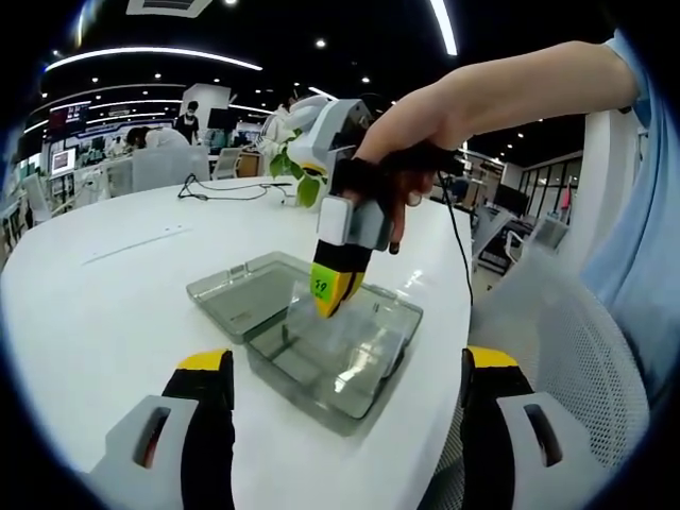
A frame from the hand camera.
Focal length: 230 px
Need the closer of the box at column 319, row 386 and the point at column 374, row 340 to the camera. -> The box at column 319, row 386
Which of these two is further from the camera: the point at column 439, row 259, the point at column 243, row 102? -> The point at column 243, row 102
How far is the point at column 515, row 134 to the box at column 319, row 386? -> About 615.3 cm
